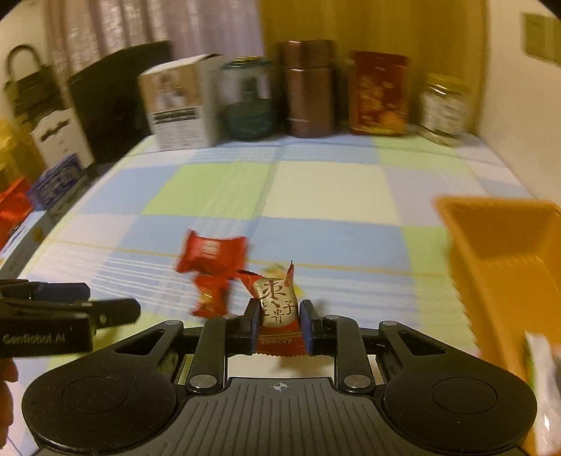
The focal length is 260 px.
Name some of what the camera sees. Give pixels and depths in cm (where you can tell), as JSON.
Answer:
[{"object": "white-green packet", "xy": [542, 372]}, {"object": "orange tray", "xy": [498, 253], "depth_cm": 20.9}]

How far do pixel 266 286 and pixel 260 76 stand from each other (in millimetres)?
423

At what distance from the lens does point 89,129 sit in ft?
2.299

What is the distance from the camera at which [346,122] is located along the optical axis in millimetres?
497

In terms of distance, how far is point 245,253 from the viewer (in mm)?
266

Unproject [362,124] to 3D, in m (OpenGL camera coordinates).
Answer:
(0.160, 0.224, -0.441)

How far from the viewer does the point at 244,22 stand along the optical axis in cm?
97.6

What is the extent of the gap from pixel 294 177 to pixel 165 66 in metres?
0.347

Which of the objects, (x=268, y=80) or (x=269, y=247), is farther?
(x=268, y=80)

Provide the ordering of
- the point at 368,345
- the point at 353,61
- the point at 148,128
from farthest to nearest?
the point at 148,128 → the point at 353,61 → the point at 368,345

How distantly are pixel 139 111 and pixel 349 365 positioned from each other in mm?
825

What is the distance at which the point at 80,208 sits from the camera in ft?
1.286

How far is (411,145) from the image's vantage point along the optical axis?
0.422 meters

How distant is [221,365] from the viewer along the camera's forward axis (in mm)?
64

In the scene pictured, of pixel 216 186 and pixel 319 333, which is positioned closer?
pixel 319 333

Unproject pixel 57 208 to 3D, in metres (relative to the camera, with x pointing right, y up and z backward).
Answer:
(-0.721, 0.117, -0.636)

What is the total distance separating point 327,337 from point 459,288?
180mm

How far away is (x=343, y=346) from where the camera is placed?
0.074 metres
